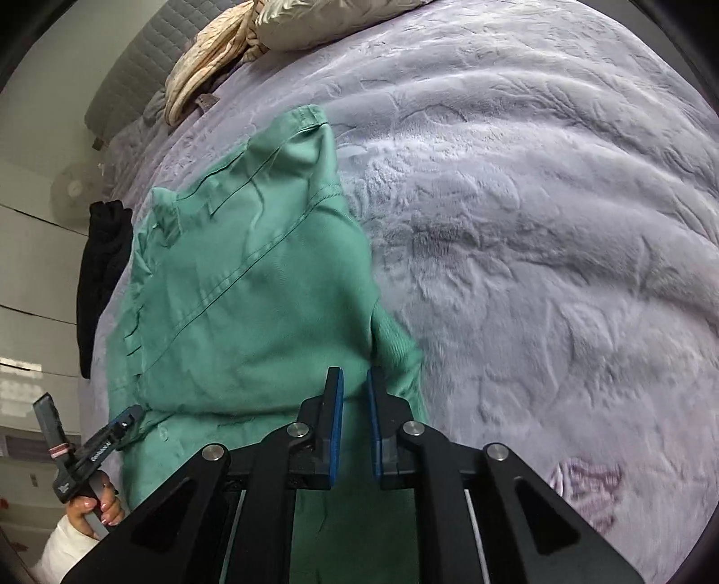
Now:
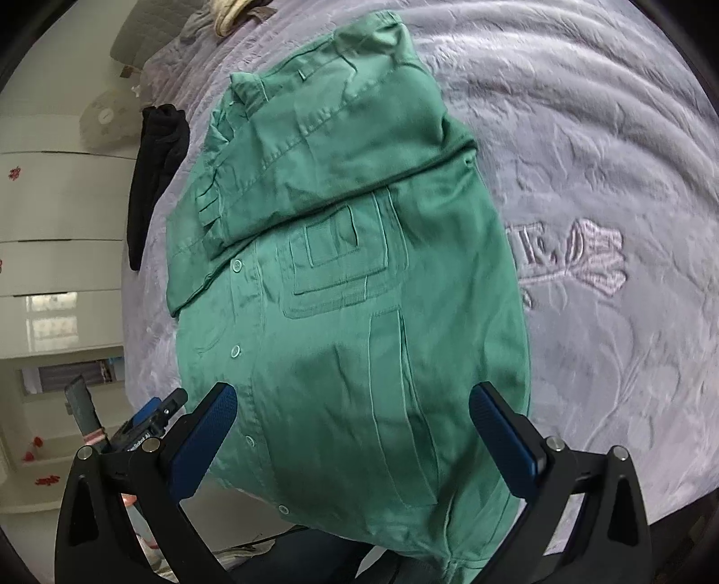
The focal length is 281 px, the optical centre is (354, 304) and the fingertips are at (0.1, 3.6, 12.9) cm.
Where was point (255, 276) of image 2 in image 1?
[179, 455]
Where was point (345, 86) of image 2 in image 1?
[246, 238]
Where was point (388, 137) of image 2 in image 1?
[296, 339]
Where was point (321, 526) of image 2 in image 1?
out of view
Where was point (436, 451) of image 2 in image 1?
out of view
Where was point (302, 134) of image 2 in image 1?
[203, 304]
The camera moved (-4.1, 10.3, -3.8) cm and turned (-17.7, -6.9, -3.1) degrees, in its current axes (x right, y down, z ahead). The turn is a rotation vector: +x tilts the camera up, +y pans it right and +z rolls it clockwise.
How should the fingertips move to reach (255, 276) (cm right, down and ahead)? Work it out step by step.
Same point in image 1: (179, 455)
Lens distortion: too large to triangulate
Depth ≈ 30.4 cm
Right of the camera ≈ -11.3 cm
Down from the camera ≈ -3.2 cm
From the fingertips = (right, down, depth) - fingertips = (-11.3, -3.2, 30.4) - (0.1, 3.6, 12.9) = (-11.4, -6.8, 17.5) cm
Between the fingers? no
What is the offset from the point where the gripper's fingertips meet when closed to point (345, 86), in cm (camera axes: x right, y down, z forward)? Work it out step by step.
Same point in image 1: (246, 238)
Lens distortion: large, but it has little effect on this depth
Without the rotation = (246, 238) rotated by (17.7, 6.9, 3.1) degrees = (278, 135)
Parallax in x = 278 - 345 = -67 px
Pixels from centre = 278 - 354 = -76 px
Depth = (focal length · move right - pixels from centre · move ahead) / parallax = (281 · (-4.1) - (-76) · (-3.8)) / (-67) = (-1152.1 - 288.8) / (-67) = -1440.9 / (-67) = 21.5 cm
Right of the camera ≈ -0.9 cm
Down from the camera ≈ -21.6 cm
From the fingertips = (right, down, depth) - fingertips = (-0.9, -21.6, 21.5) - (0.1, 3.6, 12.9) = (-1.0, -25.2, 8.6) cm
Between the fingers? no
